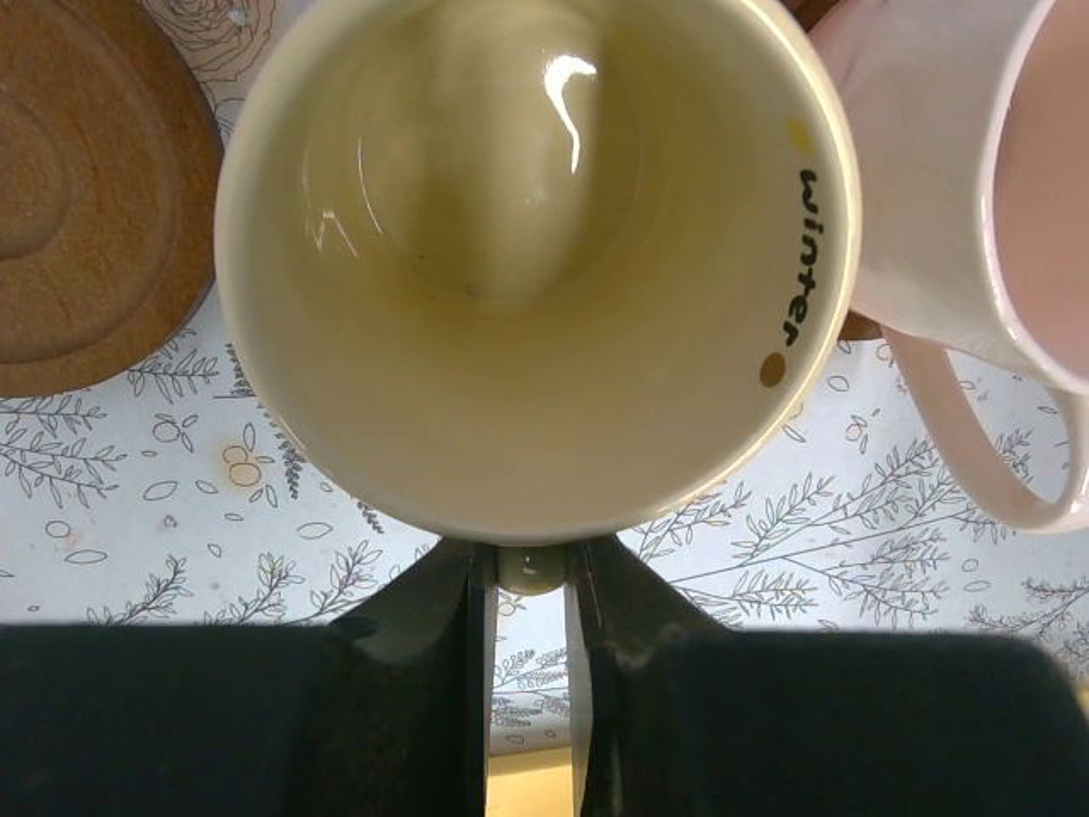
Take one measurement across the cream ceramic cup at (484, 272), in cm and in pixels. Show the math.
Physical span ≈ 8.2 cm
Edge pixels: (218, 272), (853, 272)
Span in pixels = 853 - 218 = 635 px
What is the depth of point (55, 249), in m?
0.16
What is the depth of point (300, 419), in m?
0.09
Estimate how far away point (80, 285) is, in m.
0.16
